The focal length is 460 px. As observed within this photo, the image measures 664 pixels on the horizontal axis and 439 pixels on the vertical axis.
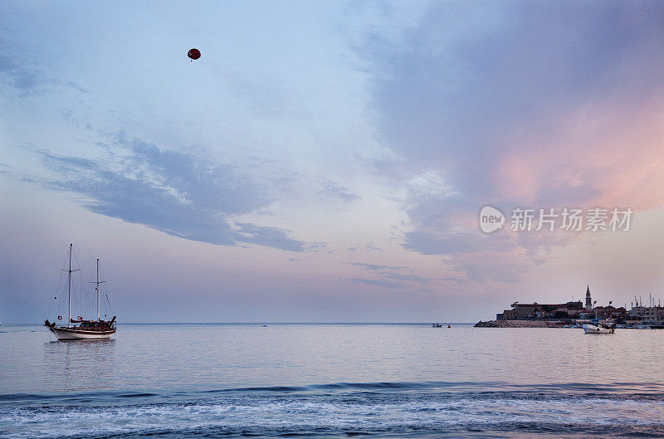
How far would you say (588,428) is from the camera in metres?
22.7

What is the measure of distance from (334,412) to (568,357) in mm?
51899

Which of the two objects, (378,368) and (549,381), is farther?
(378,368)

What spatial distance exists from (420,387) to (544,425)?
48.5 ft

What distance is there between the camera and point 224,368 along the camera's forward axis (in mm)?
49969

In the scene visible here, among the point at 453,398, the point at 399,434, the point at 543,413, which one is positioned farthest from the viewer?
the point at 453,398

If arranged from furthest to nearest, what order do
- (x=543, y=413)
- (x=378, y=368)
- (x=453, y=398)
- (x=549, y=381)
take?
1. (x=378, y=368)
2. (x=549, y=381)
3. (x=453, y=398)
4. (x=543, y=413)

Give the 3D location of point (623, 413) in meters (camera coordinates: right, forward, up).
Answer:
(16.60, 26.09, -11.05)

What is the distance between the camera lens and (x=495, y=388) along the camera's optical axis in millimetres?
35812

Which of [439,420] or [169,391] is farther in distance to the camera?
[169,391]

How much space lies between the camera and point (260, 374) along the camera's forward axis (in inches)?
1785

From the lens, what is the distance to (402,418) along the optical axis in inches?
987

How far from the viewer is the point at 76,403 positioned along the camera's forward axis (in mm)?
30031

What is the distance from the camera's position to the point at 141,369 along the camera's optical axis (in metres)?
50.1

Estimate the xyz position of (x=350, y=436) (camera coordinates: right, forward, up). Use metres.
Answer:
(0.87, 21.28, -10.09)

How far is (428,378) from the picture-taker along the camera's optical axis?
140ft

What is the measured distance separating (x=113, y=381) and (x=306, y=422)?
82.4 feet

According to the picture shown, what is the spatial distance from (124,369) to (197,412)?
28.3 m

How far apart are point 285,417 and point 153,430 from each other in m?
6.94

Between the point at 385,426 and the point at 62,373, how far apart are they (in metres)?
38.7

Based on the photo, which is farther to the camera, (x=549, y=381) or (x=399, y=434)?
(x=549, y=381)

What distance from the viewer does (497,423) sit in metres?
23.8

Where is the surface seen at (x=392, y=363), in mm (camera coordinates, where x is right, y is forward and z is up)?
(7563, 57625, -18048)
